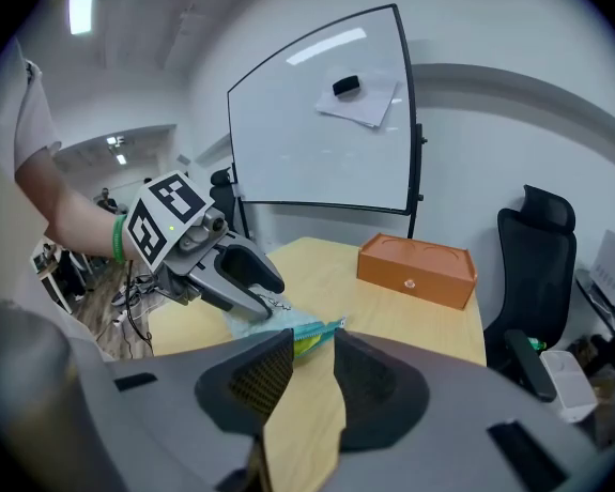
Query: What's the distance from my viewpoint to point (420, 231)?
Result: 75.0 cm
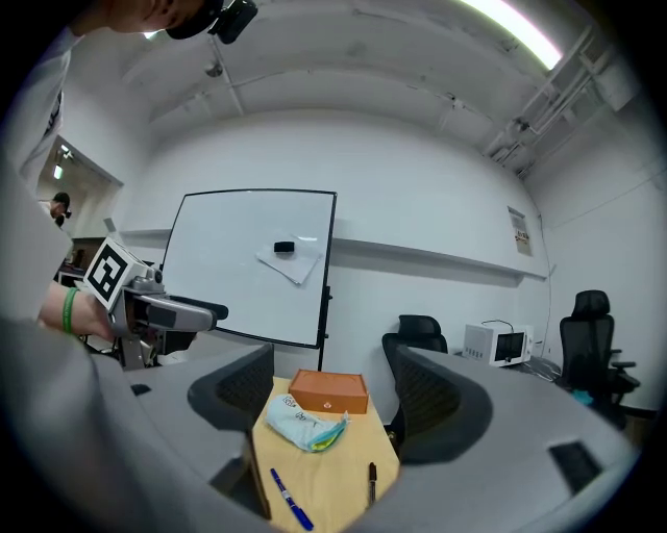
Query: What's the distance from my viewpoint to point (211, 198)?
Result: 84.8 cm
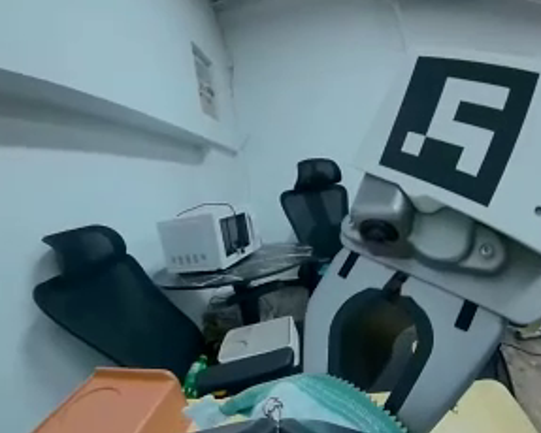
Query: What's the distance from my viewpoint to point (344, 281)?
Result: 14.5 cm
